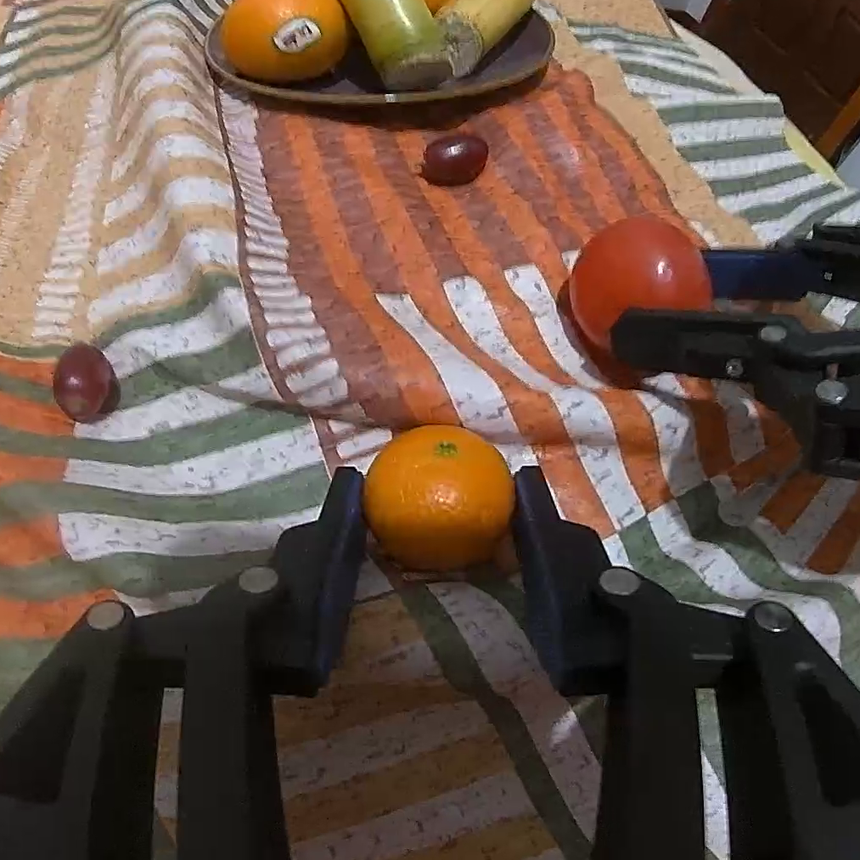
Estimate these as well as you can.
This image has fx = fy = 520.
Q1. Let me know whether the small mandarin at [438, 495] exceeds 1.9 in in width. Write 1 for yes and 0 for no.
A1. 0

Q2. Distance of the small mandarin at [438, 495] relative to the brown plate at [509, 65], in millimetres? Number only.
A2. 215

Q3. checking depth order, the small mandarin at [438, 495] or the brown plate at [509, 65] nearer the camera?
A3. small mandarin

